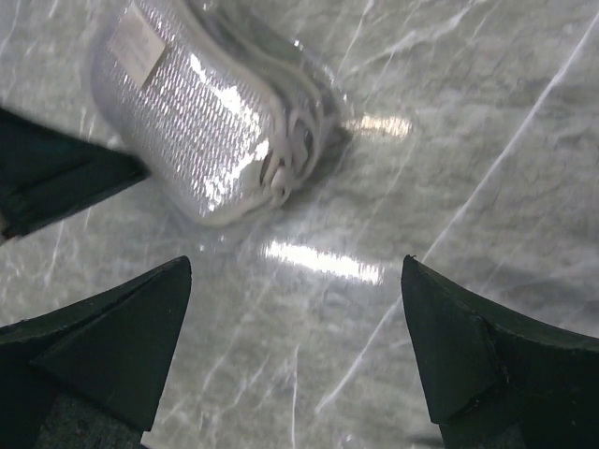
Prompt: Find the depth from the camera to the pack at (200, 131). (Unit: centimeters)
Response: 19.7 centimetres

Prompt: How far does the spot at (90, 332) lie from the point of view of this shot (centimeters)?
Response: 8.2 centimetres

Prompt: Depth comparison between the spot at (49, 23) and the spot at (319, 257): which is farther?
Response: the spot at (49, 23)

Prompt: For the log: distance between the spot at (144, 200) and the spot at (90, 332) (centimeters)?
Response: 23.3 centimetres

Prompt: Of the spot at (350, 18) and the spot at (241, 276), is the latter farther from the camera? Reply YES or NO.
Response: YES

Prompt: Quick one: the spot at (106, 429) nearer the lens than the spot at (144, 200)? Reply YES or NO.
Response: YES

